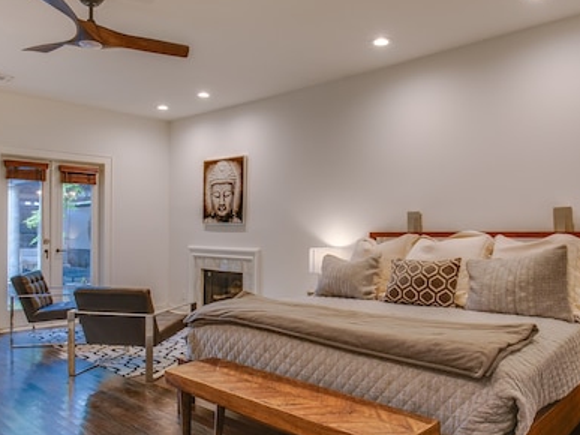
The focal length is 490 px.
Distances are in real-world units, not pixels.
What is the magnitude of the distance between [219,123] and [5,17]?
2920 mm

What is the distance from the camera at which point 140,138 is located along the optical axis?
6929mm

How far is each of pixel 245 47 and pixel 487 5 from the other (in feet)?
6.46

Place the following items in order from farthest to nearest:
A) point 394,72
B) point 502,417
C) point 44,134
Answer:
point 44,134 > point 394,72 > point 502,417

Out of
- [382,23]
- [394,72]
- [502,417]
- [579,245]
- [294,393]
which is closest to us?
[502,417]

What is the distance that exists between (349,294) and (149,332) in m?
1.63

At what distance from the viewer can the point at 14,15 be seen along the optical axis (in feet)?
12.3

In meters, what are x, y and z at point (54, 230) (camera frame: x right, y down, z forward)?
(-2.92, 0.17, 6.22)

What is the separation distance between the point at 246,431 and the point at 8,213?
176 inches

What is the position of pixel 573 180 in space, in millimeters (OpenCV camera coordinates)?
(2082, -267, 3479)

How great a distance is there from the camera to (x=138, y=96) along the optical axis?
5924mm

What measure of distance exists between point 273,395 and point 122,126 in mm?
5448

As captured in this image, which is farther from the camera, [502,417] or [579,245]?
[579,245]

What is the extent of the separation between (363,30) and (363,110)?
108cm

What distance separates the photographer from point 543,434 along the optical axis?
209cm

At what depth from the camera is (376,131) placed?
15.5ft

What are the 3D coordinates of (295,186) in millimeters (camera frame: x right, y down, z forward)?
(78, -337, 5472)

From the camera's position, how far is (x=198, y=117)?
6.77m

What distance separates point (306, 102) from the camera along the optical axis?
5.39 meters

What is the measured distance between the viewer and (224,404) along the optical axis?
2254mm

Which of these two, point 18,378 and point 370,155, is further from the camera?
point 370,155

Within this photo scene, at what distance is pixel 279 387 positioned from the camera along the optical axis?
89.5 inches
